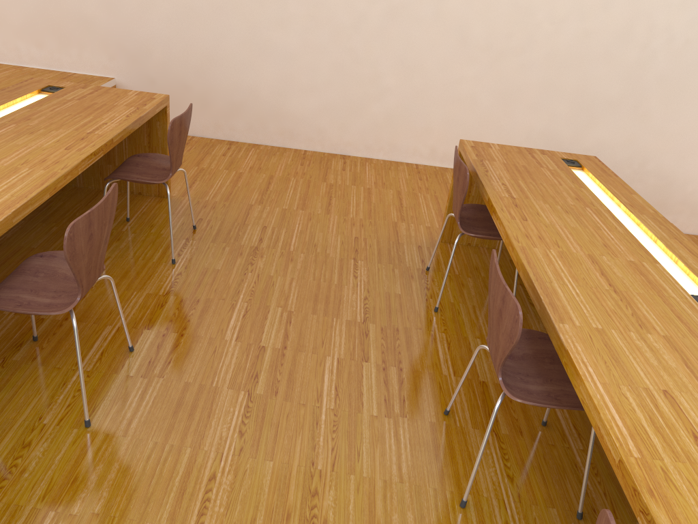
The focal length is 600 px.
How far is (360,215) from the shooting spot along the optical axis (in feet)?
12.3

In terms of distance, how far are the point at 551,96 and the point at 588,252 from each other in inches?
110

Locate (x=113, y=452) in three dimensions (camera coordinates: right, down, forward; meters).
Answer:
(-0.72, 0.58, 1.85)

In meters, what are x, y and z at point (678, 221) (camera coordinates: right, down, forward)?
(2.73, -0.34, 5.01)

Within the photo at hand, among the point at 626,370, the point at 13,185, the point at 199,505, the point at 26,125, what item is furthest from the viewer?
the point at 26,125

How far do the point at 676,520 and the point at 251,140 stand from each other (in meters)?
4.17

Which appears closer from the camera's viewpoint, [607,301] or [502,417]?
[607,301]

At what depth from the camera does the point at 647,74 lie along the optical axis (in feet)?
14.7

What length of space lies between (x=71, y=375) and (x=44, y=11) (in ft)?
11.0

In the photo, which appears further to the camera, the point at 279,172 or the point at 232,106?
the point at 232,106

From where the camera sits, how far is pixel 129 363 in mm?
2232

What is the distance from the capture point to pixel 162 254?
2.99 meters

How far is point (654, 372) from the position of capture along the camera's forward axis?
151 cm

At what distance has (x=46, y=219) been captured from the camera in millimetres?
3180

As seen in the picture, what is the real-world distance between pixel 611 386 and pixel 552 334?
259 millimetres

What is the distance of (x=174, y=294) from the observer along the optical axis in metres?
2.69

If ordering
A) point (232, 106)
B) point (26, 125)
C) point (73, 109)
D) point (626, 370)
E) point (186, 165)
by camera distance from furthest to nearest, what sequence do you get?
point (232, 106) > point (186, 165) > point (73, 109) > point (26, 125) > point (626, 370)

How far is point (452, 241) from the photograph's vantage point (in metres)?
3.53

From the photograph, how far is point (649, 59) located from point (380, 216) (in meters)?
2.43

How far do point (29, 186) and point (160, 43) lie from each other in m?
2.77

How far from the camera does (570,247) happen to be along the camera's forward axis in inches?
84.7

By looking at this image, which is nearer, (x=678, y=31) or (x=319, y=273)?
(x=319, y=273)

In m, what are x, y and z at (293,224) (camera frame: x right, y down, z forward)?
(-0.32, -0.22, 3.51)
